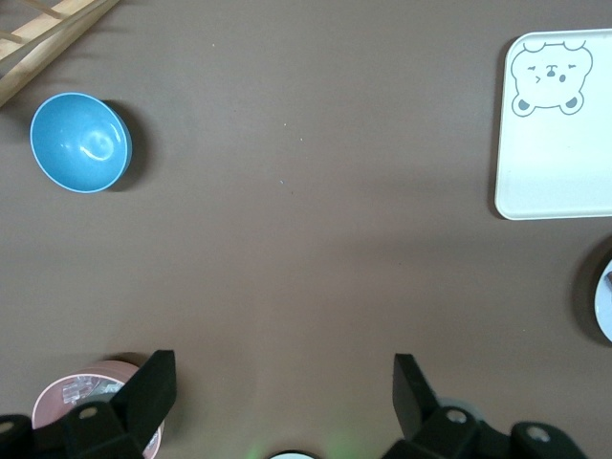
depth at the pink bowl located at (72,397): 607 millimetres
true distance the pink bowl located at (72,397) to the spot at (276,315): 363 millimetres
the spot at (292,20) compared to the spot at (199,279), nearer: The spot at (292,20)
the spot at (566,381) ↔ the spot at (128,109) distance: 855 millimetres
